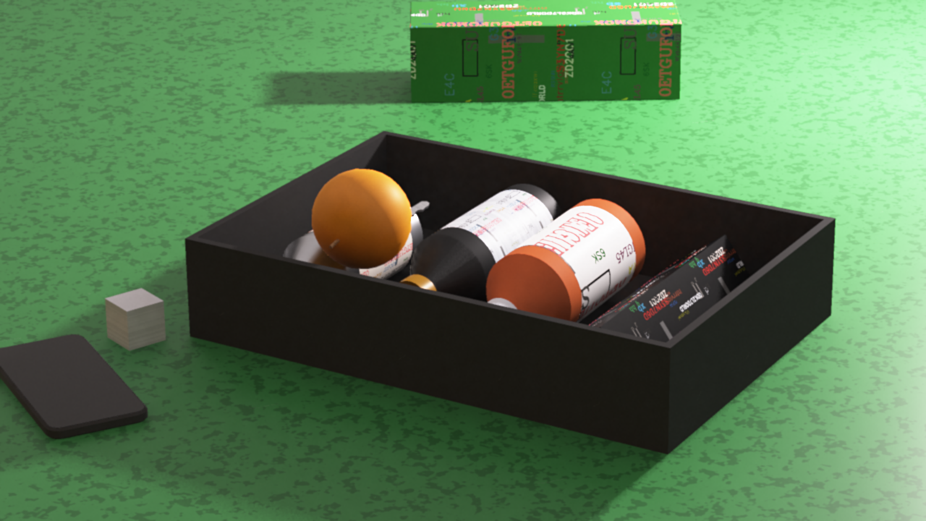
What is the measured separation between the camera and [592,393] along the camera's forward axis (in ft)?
5.70

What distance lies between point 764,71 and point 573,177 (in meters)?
0.50

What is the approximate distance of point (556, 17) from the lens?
2371 mm

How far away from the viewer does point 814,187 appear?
2171mm

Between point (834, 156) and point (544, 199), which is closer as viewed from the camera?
point (544, 199)

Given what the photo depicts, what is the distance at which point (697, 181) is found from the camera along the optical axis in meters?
2.19

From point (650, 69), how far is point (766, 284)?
585 millimetres

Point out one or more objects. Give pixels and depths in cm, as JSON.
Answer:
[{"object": "bottle", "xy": [571, 263], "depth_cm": 184.6}, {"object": "block", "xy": [135, 319], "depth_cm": 187.8}]

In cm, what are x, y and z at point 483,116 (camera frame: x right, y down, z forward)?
(1.8, -12.5, 233.9)

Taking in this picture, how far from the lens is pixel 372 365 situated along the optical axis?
71.88 inches

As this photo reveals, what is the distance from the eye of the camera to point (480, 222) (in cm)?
191.8

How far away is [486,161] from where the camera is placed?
2.03 m

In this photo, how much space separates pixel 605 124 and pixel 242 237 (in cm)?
49.1

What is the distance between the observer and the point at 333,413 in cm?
178.4

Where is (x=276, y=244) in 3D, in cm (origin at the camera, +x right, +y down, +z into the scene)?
(-13.7, -1.1, 196.9)

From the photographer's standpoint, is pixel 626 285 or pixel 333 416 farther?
pixel 626 285

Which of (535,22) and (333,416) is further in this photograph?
(535,22)

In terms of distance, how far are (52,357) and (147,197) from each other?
1.092 ft
